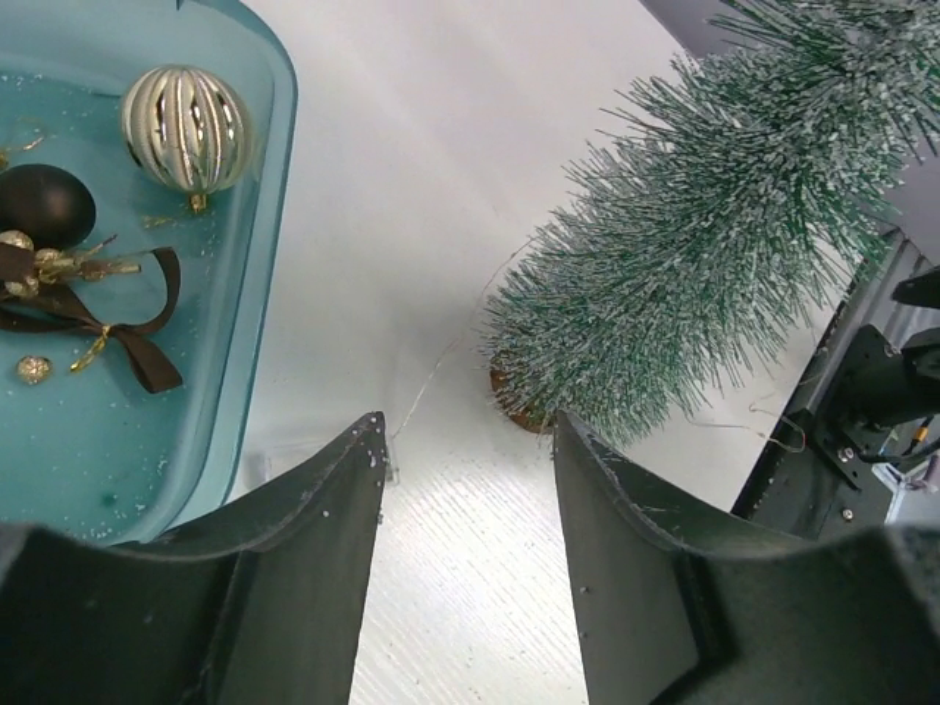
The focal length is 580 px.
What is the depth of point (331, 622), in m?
0.095
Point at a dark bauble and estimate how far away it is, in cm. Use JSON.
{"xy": [47, 204], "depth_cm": 30.4}
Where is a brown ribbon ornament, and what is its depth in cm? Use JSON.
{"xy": [66, 315], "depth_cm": 30.9}
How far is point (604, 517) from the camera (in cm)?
9.4
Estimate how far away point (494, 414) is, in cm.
41.1
